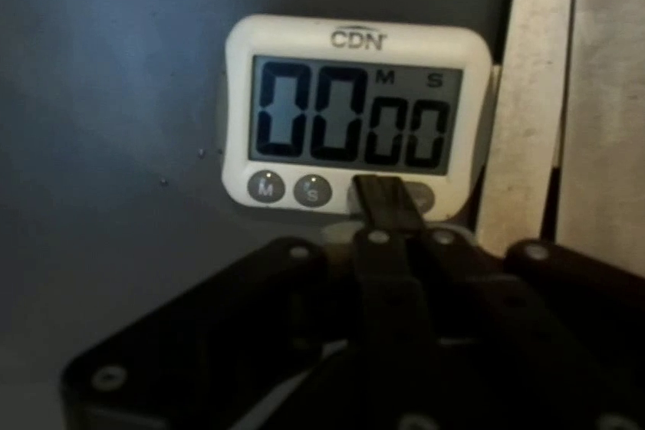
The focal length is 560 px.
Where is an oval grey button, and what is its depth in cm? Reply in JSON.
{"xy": [311, 191], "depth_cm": 18.0}
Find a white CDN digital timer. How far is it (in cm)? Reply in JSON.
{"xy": [356, 93], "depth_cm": 17.0}
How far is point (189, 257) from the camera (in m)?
0.219
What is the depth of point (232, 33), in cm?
17.0
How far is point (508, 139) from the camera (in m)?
0.187
